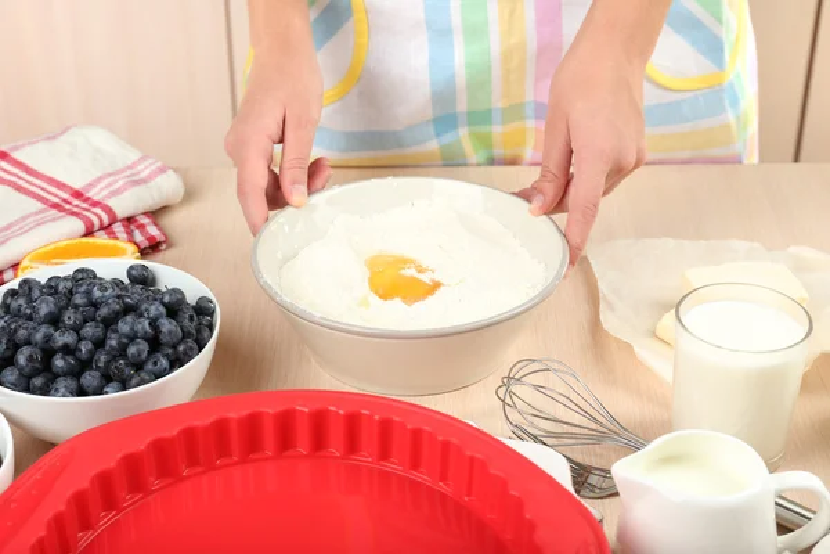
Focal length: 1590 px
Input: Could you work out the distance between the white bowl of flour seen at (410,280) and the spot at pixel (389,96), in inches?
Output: Looks like 14.3 inches.
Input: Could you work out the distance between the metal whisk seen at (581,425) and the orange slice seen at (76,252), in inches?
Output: Looks like 16.3 inches.
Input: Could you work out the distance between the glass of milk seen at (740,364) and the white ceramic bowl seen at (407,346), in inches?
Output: Looks like 8.2 inches.
